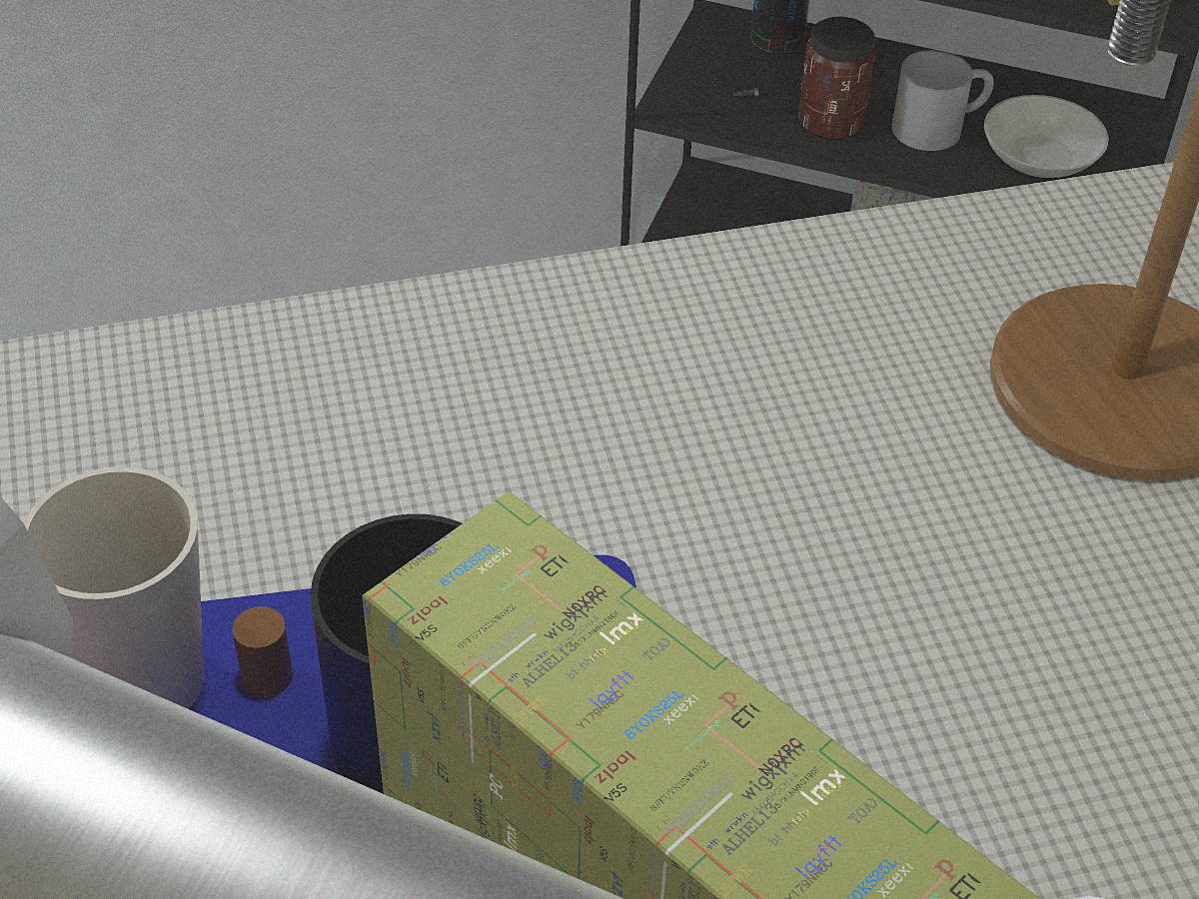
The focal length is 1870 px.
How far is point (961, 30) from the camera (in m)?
2.74
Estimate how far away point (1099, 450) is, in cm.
97.8
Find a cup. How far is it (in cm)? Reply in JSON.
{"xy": [122, 551], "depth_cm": 85.3}
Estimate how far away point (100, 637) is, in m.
0.80
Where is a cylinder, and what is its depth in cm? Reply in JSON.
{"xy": [263, 651], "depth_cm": 85.0}
